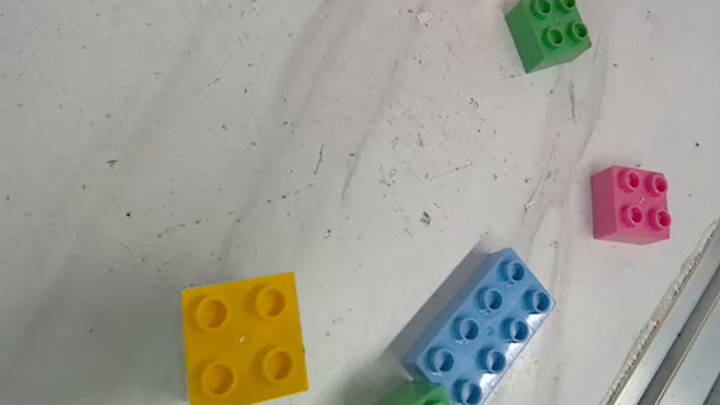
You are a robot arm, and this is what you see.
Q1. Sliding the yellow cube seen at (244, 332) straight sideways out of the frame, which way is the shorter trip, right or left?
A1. Left

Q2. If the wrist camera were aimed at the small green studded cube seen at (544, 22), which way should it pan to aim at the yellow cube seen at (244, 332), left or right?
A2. Left

